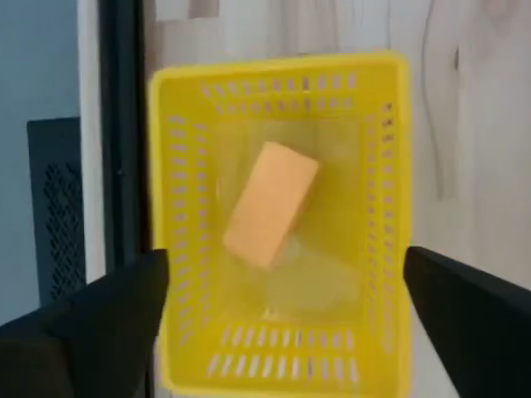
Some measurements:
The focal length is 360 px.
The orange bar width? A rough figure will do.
3 cm

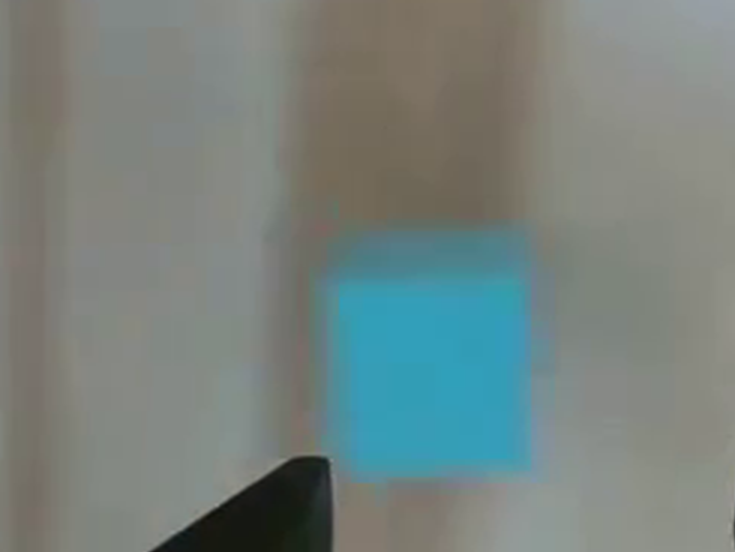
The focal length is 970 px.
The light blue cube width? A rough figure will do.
3 cm

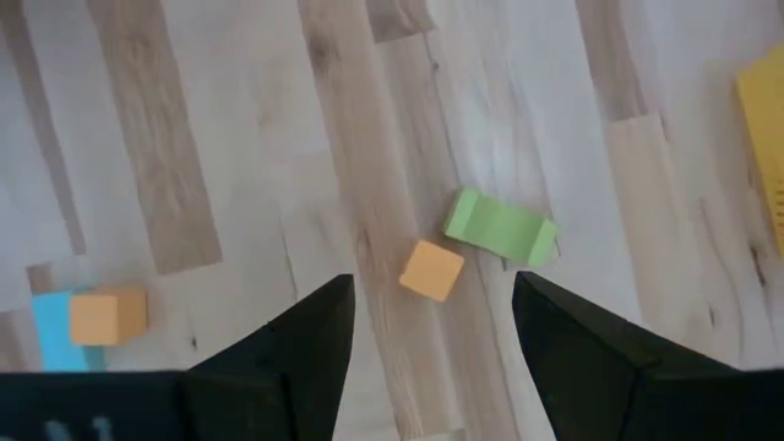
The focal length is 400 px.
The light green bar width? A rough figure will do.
3 cm

